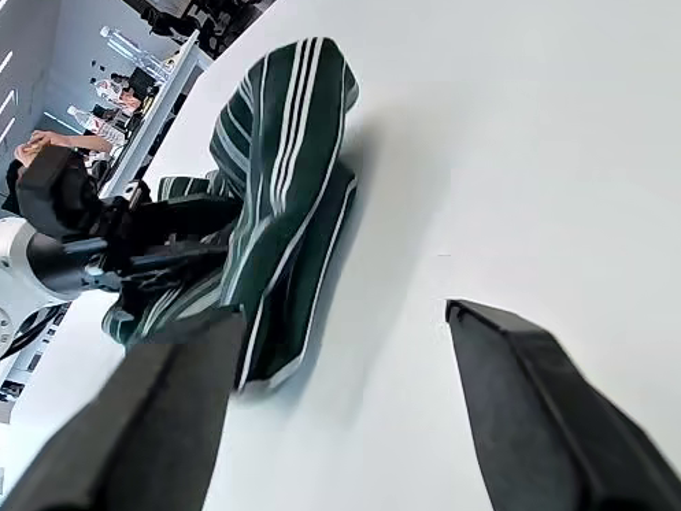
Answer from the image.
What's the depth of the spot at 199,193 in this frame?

About 30.9 cm

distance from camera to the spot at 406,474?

About 13.4 cm

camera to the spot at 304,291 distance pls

About 20.5 cm

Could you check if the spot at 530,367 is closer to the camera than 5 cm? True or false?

False

